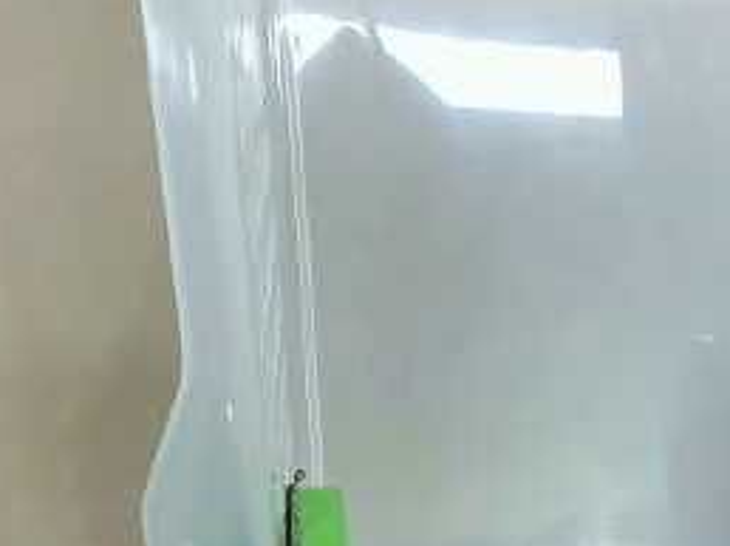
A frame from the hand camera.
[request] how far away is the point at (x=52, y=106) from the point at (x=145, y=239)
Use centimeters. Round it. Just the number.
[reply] 3
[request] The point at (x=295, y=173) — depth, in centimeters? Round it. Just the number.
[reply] 18
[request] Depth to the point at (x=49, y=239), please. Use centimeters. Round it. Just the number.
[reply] 19
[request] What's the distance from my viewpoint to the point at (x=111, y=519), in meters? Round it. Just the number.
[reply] 0.21
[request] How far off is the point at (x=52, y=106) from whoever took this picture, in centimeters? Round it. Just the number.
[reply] 18
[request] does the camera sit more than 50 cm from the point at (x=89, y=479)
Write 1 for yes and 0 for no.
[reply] 0
